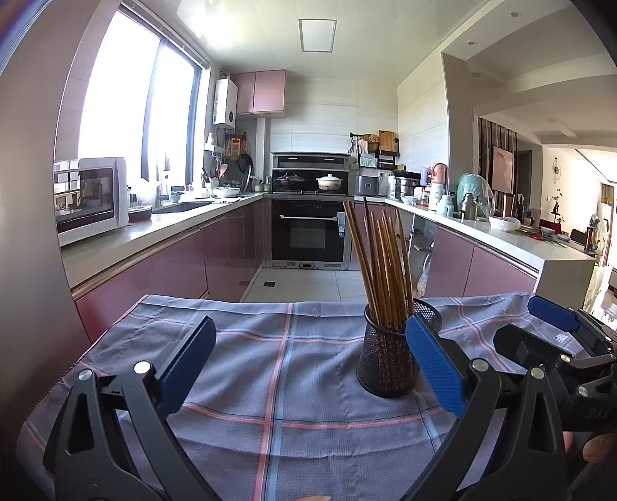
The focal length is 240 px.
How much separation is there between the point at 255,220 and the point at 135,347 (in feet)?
6.427

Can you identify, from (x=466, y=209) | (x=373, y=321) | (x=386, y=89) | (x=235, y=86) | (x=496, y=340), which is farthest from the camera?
(x=386, y=89)

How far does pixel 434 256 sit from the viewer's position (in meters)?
1.326

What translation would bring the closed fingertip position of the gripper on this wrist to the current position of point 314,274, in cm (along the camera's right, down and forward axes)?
(4.0, 22.5, 231.1)

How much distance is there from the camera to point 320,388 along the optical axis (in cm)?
24.6

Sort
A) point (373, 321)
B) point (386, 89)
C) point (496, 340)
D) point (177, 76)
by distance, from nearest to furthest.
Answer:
point (496, 340) < point (373, 321) < point (177, 76) < point (386, 89)

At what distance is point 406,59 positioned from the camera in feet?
5.522

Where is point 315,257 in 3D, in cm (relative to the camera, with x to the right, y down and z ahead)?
(4.6, 8.9, 254.5)

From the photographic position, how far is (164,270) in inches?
27.50

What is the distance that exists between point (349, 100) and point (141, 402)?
3.172 m

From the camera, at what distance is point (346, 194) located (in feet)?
8.671

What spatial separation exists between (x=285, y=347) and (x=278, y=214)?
2.169 meters

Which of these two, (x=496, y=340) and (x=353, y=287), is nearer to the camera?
(x=496, y=340)

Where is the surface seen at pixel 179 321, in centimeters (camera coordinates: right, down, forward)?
(-22.0, 12.1, 33.9)

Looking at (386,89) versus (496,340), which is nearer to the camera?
(496,340)

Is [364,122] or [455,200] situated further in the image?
[364,122]

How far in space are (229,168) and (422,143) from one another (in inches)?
83.22

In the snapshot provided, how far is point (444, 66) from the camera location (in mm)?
1306

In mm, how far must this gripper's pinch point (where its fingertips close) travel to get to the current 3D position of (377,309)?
151

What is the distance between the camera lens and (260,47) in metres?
1.655

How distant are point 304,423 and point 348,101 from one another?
123.00 inches

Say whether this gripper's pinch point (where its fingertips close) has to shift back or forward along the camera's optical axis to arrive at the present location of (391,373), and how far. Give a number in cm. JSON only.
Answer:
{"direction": "forward", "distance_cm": 9.4}

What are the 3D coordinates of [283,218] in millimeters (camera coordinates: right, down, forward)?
(-283, -313, 2408)

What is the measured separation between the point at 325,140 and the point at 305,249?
4.471ft

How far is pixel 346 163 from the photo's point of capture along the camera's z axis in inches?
106.06

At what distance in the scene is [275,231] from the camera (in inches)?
96.87

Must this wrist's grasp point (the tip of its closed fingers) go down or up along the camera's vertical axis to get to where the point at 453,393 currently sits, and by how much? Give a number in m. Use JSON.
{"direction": "down", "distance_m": 0.017}
